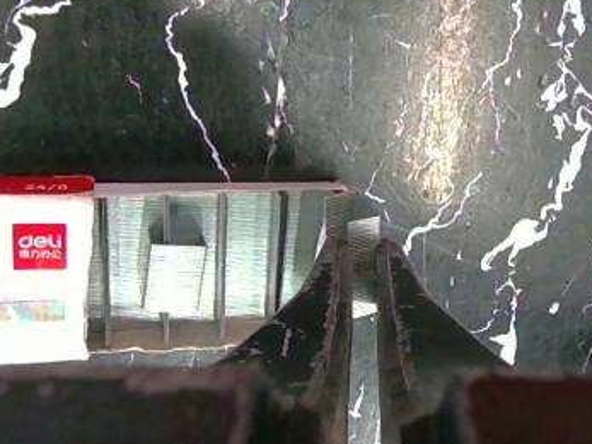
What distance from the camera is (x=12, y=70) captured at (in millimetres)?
140

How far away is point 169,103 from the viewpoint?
15.0 cm

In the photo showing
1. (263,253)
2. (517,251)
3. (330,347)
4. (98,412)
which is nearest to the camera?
(98,412)

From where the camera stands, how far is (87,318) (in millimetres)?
154

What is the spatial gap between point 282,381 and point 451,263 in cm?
11.7

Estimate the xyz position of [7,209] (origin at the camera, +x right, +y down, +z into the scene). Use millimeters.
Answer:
(-57, -3, 139)

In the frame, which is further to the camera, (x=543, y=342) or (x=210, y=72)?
(x=543, y=342)

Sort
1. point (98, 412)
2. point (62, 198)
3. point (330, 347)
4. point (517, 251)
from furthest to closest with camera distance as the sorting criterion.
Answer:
point (517, 251) → point (62, 198) → point (330, 347) → point (98, 412)

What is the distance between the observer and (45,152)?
148 mm

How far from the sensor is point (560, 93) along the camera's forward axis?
17.4 centimetres

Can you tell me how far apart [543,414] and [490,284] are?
16.3 centimetres

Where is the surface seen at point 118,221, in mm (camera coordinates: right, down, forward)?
(-38, 0, 151)

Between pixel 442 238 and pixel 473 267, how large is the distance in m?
0.01

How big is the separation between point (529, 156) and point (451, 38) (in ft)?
0.14

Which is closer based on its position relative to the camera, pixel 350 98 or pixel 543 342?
pixel 350 98

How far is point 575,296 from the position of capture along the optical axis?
0.664 feet

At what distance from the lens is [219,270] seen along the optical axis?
6.37 inches

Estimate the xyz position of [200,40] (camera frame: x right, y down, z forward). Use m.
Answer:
(-0.021, -0.040, 0.146)

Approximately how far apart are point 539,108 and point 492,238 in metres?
0.04

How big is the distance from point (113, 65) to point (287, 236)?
55 millimetres

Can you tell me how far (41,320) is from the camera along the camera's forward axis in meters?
0.15

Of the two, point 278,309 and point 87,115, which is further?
point 87,115

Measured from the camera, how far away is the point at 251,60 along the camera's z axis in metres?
0.15
